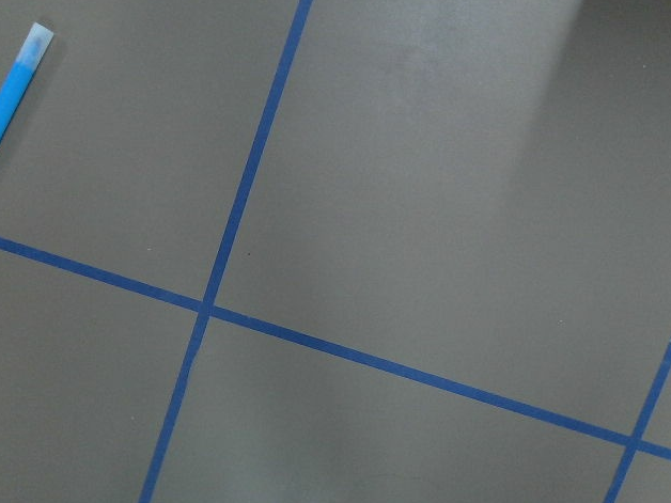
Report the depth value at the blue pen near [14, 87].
40 centimeters
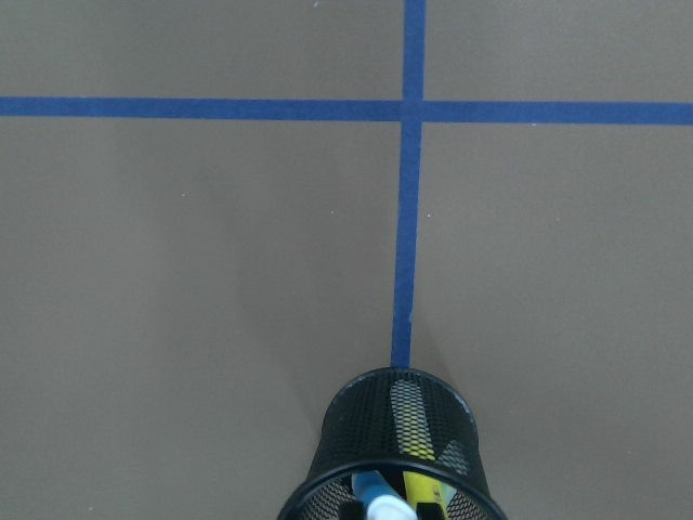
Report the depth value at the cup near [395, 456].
19 centimeters
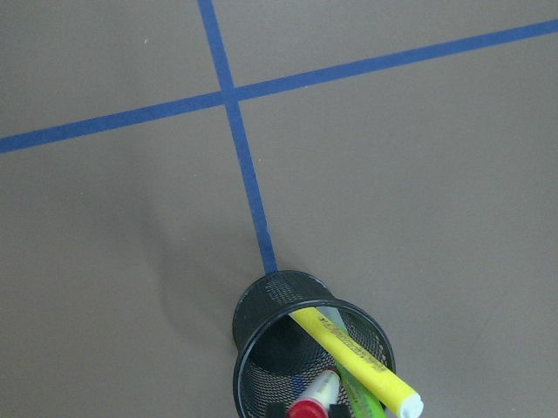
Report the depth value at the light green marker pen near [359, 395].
19 centimeters
